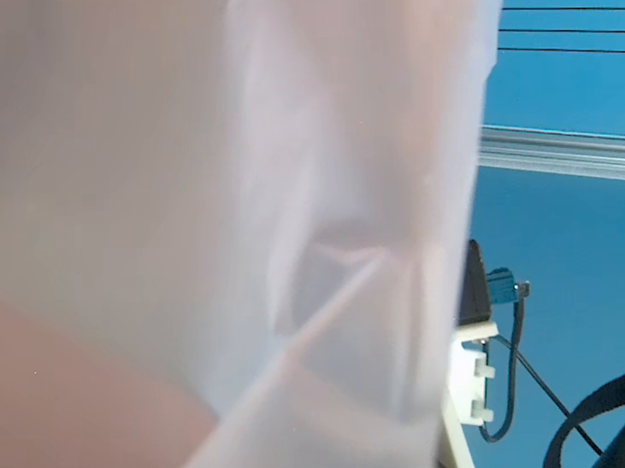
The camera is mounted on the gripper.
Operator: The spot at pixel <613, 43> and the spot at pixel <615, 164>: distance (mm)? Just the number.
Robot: 216
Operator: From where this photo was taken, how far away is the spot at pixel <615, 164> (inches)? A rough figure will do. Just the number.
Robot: 34
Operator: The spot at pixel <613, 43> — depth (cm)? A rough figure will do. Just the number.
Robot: 70
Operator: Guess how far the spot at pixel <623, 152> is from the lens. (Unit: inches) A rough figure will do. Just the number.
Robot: 34
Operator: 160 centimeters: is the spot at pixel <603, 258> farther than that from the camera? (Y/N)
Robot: N.
